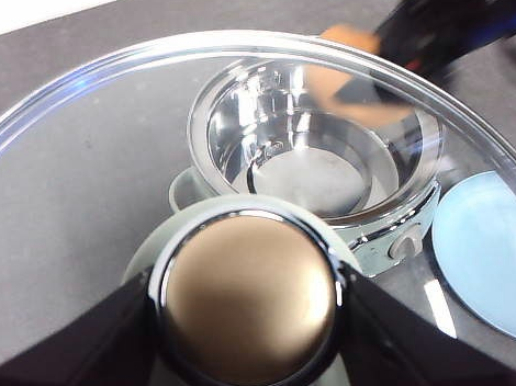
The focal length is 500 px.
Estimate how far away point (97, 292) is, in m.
0.527
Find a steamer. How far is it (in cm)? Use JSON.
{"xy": [316, 149], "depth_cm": 54.1}
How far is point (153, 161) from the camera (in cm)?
62.8
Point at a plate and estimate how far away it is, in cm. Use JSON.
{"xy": [503, 256], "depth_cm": 51.6}
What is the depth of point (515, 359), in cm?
46.1
